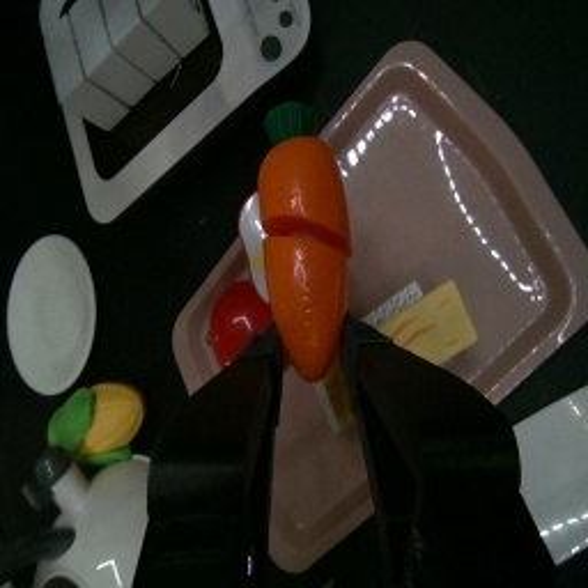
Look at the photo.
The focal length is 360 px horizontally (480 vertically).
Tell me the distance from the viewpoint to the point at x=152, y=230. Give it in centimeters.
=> Roughly 26.3 cm.
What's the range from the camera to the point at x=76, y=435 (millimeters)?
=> The depth is 234 mm.
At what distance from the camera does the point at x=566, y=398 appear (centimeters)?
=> 18.3 cm, roughly.
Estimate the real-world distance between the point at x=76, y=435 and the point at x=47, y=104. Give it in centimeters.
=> About 21.8 cm.
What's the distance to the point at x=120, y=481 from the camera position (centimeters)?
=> Depth: 22.9 cm.
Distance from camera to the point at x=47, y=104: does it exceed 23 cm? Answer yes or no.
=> Yes
